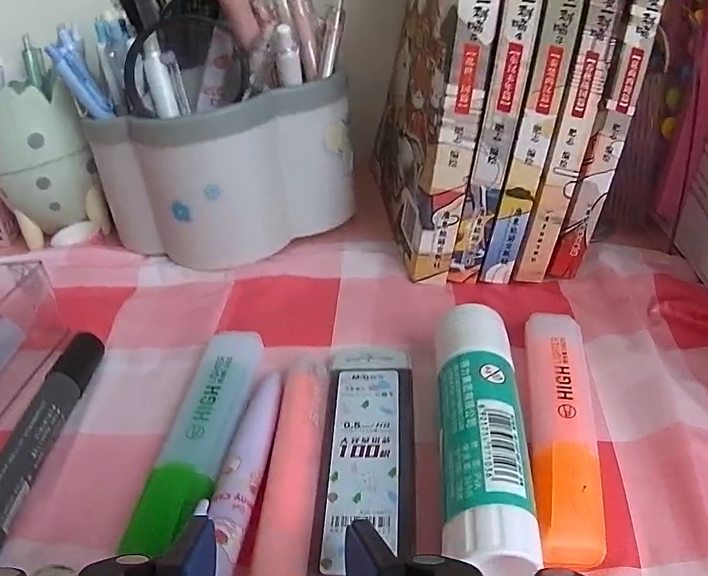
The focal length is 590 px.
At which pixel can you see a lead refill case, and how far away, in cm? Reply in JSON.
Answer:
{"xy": [366, 448], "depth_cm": 20.1}

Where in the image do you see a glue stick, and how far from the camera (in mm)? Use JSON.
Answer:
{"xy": [485, 448], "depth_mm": 171}

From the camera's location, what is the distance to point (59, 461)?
0.684 ft

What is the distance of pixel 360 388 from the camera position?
227 millimetres

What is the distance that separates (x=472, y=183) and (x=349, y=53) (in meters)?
0.175

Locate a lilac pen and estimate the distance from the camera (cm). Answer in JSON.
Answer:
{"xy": [242, 464], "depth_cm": 18.9}

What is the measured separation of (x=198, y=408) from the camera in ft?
0.699

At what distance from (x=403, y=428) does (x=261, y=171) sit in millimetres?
151

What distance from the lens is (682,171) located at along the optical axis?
1.000 feet

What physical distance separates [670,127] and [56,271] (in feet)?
1.207

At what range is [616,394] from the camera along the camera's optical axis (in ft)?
0.726

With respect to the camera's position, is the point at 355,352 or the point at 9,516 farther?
the point at 355,352

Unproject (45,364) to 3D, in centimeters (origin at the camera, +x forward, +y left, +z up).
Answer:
(25.8, 14.8, -3.3)

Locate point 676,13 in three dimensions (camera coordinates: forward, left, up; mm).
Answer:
(287, -190, 168)

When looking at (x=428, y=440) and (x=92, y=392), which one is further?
(x=92, y=392)

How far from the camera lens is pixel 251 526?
180mm

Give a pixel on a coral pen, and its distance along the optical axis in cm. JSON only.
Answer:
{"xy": [298, 448], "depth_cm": 19.5}

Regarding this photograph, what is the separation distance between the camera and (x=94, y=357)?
0.251 meters

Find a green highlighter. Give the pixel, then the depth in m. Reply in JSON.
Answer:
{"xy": [198, 440], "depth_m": 0.199}

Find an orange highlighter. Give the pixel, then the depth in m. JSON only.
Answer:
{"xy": [569, 448], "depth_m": 0.187}

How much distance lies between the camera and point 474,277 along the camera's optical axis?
0.294 meters

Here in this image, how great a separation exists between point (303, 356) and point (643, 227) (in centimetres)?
22.2
